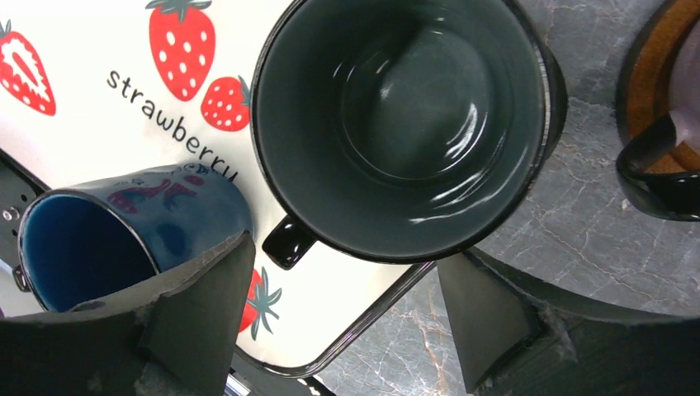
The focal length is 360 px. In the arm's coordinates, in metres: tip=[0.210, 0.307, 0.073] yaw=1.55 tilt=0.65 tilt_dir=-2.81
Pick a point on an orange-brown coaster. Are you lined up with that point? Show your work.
Orange-brown coaster: at (645, 76)
Where the gripper would land if lowered straight down: (374, 197)
Offset right in the picture: about 0.118 m
Offset up in the picture: about 0.064 m
Picture right, in the arm's axes = (cos(yaw), sin(yaw)) = (cos(1.55), sin(1.55)) = (0.021, 1.000)
Picture up, in the arm's axes = (-sin(yaw), cos(yaw)) = (-1.000, 0.021)
Move = offset right * picture right + offset up * picture up = 0.118 * (0.021, 1.000) + 0.064 * (-1.000, 0.021) = (-0.062, 0.119) m
Goal = tip + move = (0.210, 0.307) + (-0.062, 0.119) = (0.148, 0.426) m
Distance to move = sqrt((-0.062)^2 + 0.119^2) = 0.134 m
Lined up (within 0.02 m)? 0.134 >= 0.02, so no
